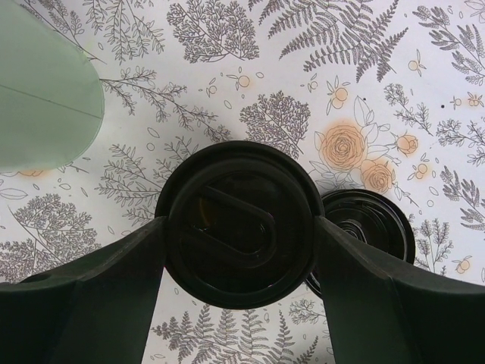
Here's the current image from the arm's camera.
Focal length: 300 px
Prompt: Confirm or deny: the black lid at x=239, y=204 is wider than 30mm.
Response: Yes

